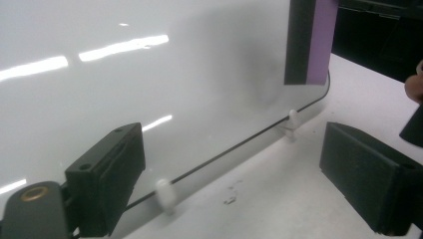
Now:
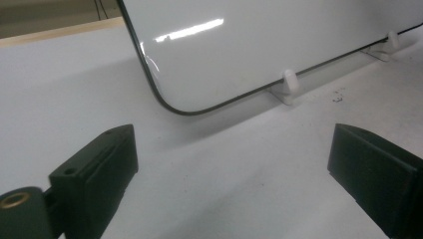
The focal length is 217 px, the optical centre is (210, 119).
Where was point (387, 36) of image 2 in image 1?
[288, 115]
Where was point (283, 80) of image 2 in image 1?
[155, 193]
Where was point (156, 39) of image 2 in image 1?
out of view
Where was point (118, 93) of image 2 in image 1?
out of view
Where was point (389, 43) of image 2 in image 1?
[290, 121]
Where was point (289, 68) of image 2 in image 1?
[164, 176]
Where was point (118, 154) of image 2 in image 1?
on the gripper
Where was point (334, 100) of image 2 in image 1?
[226, 201]
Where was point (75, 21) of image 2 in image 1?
out of view
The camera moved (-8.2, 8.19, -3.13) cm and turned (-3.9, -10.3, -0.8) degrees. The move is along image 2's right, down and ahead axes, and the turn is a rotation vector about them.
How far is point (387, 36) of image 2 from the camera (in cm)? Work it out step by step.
Match in image 1: (288, 115)
Lens distortion: small
With the camera's turn undone = (288, 115) rotated by (3.9, 10.3, 0.8) degrees = (336, 101)
Parallax in y = 101 - 36 = 65 px
Pixels from centre = 101 - 119 = -18 px
Depth = (focal length * move down - pixels from centre * move ahead) / parallax = (217 * 8.19 - (-18) * (-3.13)) / 65 = (1777.23 - 56.34) / 65 = 1720.89 / 65 = 26.5 cm
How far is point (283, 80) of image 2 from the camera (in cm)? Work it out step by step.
Match in image 1: (155, 193)
Lens distortion: small
With the camera's turn undone = (155, 193) rotated by (3.9, 10.3, 0.8) degrees = (195, 175)
Parallax in y = 175 - 80 = 95 px
Pixels from centre = 175 - 119 = 56 px
Depth = (focal length * move down - pixels from centre * move ahead) / parallax = (217 * 8.19 - 56 * (-3.13)) / 95 = (1777.23 - (-175.28)) / 95 = 1952.51 / 95 = 20.6 cm
